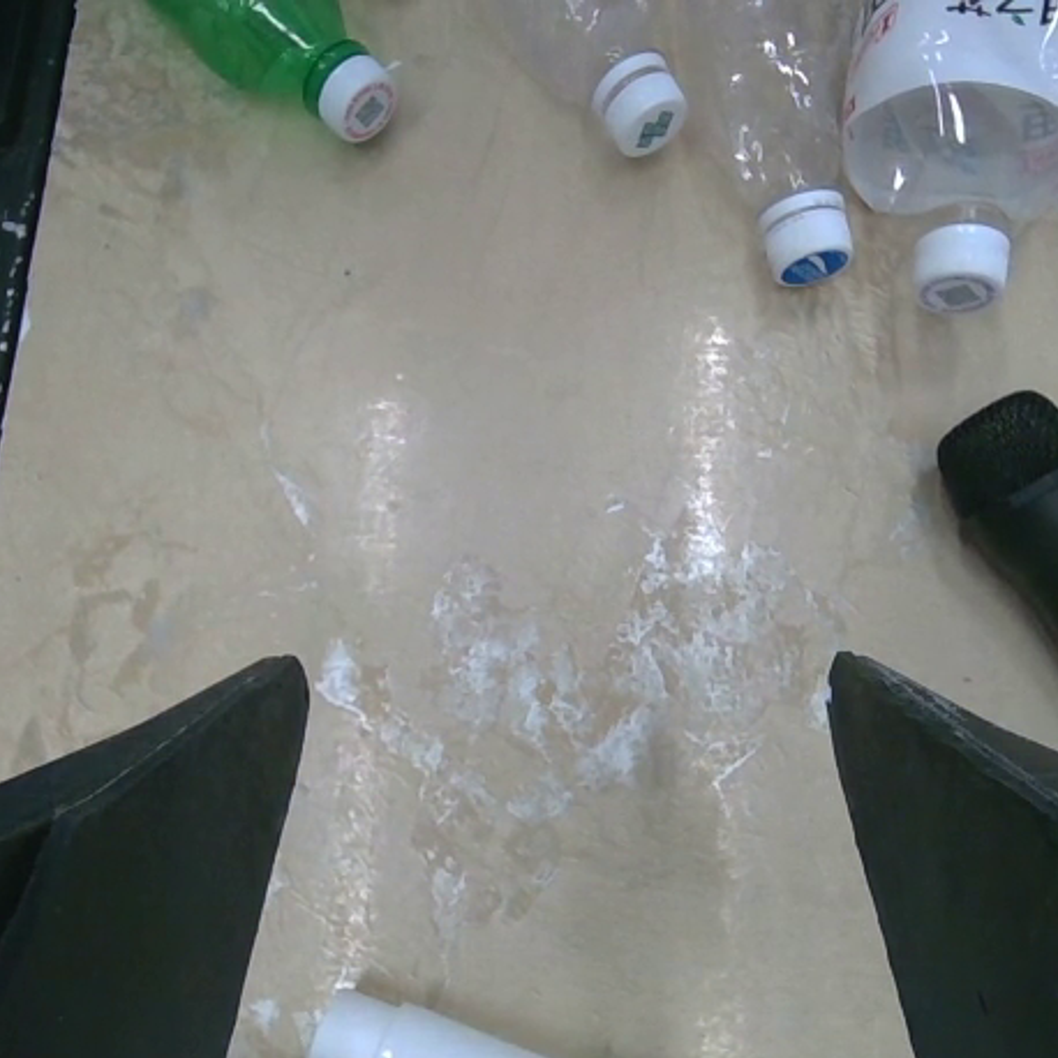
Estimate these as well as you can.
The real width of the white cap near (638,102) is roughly 29 millimetres.
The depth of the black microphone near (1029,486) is 282 millimetres.
